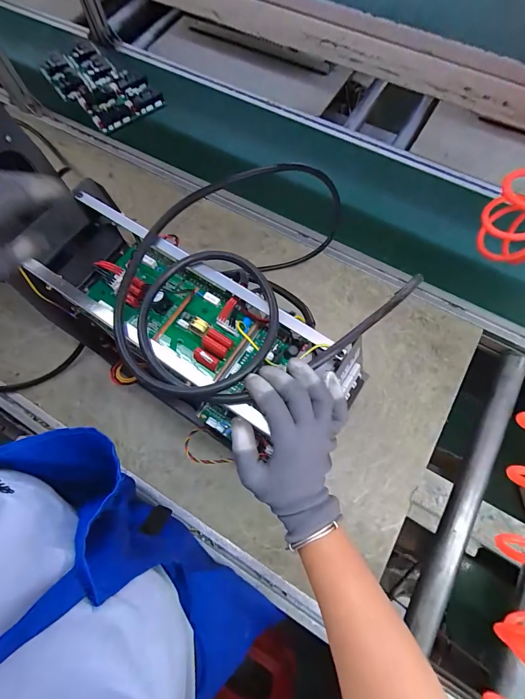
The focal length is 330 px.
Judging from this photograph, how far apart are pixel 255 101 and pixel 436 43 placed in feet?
2.142

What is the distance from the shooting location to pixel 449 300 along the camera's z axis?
0.702 metres

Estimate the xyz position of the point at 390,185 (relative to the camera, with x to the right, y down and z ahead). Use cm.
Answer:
(36.1, -46.4, 92.0)

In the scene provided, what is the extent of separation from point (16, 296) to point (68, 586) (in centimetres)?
72.7

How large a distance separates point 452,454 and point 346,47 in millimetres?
1033

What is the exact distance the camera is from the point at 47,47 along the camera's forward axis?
936 mm

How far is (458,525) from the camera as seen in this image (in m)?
0.581

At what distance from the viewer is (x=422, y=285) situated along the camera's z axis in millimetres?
701

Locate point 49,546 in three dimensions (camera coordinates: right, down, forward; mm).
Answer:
(-137, 127, 210)

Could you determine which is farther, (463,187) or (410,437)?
(463,187)

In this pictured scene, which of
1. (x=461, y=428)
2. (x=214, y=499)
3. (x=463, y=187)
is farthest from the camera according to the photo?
(x=461, y=428)

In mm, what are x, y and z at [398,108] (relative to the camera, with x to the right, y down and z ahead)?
(499, -888, 1198)

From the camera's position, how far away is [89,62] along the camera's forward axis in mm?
966

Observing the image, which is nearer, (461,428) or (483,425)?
(483,425)

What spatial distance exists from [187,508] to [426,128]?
3.486 feet

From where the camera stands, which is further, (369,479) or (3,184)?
(369,479)

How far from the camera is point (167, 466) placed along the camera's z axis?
60.4cm

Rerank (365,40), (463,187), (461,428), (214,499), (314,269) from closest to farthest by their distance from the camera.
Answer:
(365,40)
(214,499)
(314,269)
(463,187)
(461,428)

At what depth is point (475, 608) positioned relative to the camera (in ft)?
3.651

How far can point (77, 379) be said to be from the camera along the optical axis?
67.4 centimetres

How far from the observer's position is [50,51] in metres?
0.941

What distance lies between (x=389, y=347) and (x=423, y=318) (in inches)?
4.09

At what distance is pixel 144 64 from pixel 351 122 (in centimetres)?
66.1
